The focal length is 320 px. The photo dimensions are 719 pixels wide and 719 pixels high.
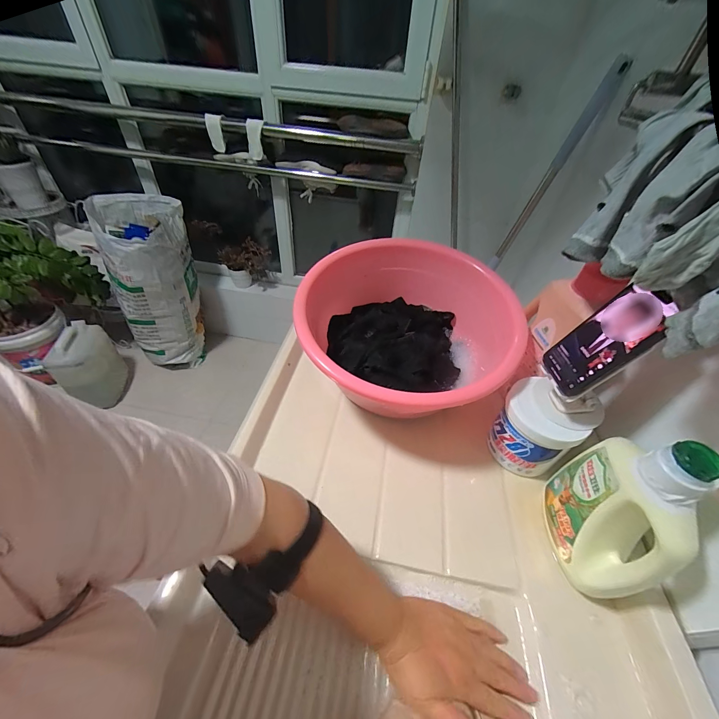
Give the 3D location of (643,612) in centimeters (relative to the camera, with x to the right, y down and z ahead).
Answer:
(32.3, 28.7, 35.9)

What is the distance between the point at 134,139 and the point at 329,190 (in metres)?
0.925

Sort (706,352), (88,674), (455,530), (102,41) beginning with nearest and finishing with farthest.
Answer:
(88,674) → (706,352) → (455,530) → (102,41)

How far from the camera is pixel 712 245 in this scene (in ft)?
0.741

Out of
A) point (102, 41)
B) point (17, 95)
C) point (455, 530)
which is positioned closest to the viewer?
point (455, 530)

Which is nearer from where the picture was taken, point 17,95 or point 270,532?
point 270,532

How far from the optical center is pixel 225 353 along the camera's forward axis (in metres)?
1.867

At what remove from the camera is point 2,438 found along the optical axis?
0.140 m

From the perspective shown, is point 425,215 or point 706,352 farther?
point 425,215

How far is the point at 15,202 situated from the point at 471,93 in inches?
76.77

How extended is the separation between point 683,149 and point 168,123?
1.744 metres

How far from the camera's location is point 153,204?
1423mm

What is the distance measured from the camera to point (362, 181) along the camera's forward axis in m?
1.300

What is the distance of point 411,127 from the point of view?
118.1cm

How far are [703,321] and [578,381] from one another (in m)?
0.167

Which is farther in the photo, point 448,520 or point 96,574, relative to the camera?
point 448,520

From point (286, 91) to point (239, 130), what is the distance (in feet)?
0.756

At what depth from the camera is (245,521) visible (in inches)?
10.16

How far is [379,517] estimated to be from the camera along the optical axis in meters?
0.461

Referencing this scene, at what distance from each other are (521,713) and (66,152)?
2.562 metres

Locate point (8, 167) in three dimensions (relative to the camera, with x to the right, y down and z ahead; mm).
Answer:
(-1474, -806, 1327)

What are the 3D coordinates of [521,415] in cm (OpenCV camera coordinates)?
(23.0, 7.9, 44.7)

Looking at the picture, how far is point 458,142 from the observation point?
116.1cm
